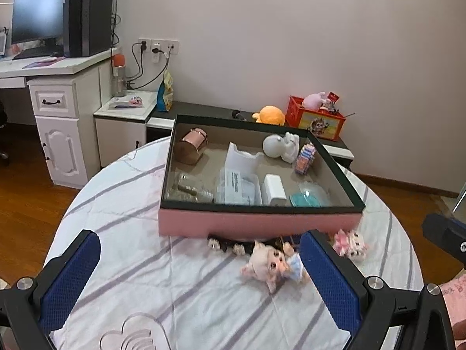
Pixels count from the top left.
Looking at the copper canister, how wide is it? Use cm. Don't use digits.
four centimetres
How long does the copper canister measure from end to end? Use cm. Don't use digits.
seven centimetres
What's the z-distance of the copper canister from the camera? Use cm. Don't use digits.
thirty-nine centimetres
